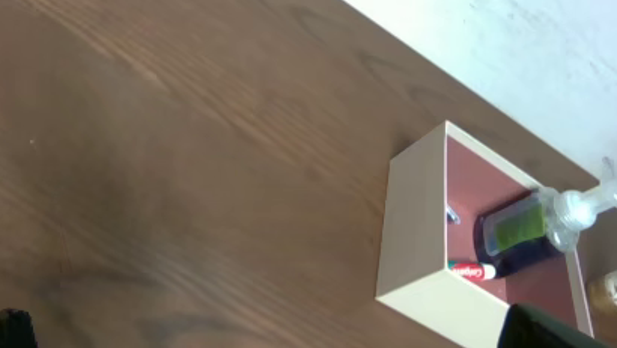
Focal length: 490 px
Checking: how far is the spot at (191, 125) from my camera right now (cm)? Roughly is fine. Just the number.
46

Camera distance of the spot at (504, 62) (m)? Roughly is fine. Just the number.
0.77

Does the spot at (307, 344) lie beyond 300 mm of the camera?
yes

